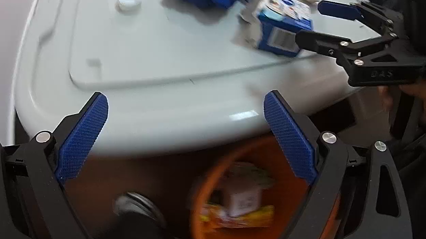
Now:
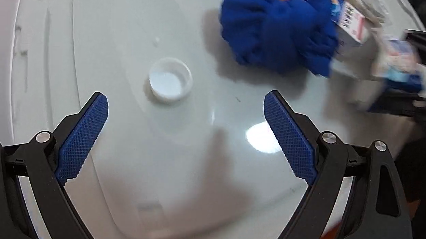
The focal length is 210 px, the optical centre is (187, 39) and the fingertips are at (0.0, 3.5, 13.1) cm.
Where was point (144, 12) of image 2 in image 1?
out of view
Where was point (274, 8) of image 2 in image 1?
out of view
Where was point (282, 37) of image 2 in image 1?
out of view
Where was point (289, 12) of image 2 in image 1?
out of view
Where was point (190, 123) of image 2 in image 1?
[135, 24]
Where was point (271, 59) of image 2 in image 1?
out of view
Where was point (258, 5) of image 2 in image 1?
out of view
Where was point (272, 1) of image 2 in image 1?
out of view
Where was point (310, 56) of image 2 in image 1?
out of view
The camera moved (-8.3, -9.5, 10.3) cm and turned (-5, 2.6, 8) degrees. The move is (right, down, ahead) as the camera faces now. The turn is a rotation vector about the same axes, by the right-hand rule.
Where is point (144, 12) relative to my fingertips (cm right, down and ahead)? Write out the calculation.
Same point in image 1: out of view, so can't triangulate
Estimated depth ≈ 20.1 cm
Right of the camera = (x − centre x) × depth ÷ focal length = (144 − 187) × 20.1 ÷ 210 = -4.1 cm
Down from the camera = (y − centre y) × depth ÷ focal length = (12 − 39) × 20.1 ÷ 210 = -2.6 cm
From the fingertips = (right, down, depth) − fingertips = (-4.1, -2.6, 20.1) − (0.0, 3.5, 13.1) = (-4.1, -6.1, 7.0) cm
Between the fingers? no
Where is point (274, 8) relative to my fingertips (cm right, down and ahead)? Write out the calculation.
Same point in image 1: out of view, so can't triangulate
Estimated depth ≈ 14.5 cm
Right of the camera ≈ 6.5 cm
Down from the camera ≈ -2.3 cm
From the fingertips = (right, down, depth) − fingertips = (6.5, -2.3, 14.5) − (0.0, 3.5, 13.1) = (6.5, -5.8, 1.4) cm
Between the fingers? no
